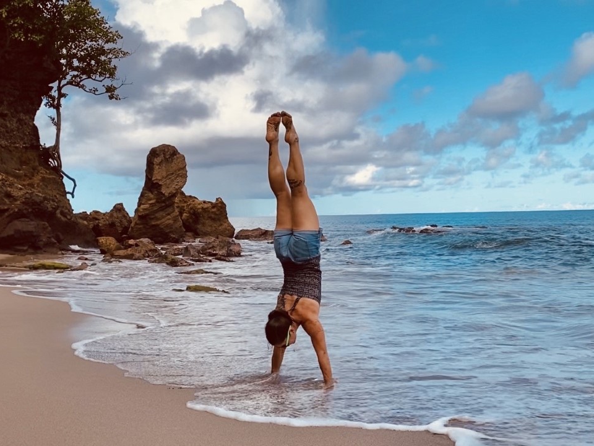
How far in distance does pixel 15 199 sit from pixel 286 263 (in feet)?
65.4

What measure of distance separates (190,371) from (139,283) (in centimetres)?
1002

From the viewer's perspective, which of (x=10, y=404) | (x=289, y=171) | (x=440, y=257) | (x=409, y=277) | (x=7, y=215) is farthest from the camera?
(x=440, y=257)

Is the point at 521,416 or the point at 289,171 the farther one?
the point at 289,171

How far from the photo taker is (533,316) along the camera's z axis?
9.53m

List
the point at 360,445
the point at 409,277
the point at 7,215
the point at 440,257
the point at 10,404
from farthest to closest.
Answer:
the point at 440,257
the point at 7,215
the point at 409,277
the point at 10,404
the point at 360,445

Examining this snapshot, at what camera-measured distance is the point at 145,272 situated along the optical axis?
61.3 feet

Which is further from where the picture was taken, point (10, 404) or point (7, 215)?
point (7, 215)

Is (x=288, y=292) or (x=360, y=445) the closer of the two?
(x=360, y=445)

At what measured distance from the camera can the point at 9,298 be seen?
10421mm

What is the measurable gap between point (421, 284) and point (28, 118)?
20.4 metres

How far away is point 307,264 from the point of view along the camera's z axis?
5.43 m

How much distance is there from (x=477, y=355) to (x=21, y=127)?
2530 cm

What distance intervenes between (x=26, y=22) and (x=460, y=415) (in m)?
25.4

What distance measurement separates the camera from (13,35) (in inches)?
942

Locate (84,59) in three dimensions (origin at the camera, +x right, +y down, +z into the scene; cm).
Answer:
(-1106, -852, 3094)

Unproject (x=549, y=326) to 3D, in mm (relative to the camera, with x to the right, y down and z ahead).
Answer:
(3710, 1512, 8522)

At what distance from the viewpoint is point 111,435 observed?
3.78 m

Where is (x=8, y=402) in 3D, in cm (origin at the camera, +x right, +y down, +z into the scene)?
(-213, 132, 441)

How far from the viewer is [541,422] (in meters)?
4.17

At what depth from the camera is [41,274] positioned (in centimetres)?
1609

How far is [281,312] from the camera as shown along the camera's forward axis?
5.25 m

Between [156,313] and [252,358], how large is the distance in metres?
3.99
